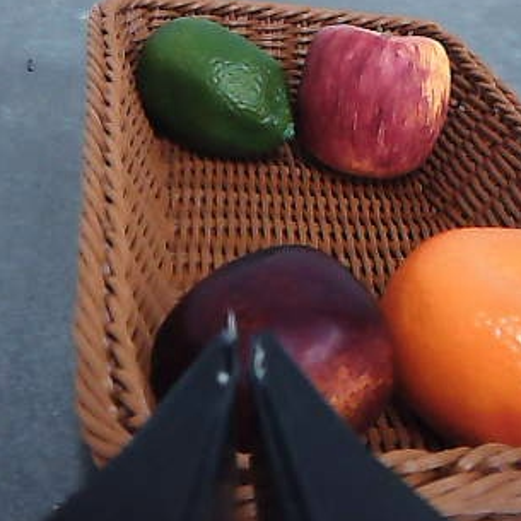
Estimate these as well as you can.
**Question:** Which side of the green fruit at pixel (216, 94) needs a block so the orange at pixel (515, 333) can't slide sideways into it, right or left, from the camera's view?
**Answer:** right

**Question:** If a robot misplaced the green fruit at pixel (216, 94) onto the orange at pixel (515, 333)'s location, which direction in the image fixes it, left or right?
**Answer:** left

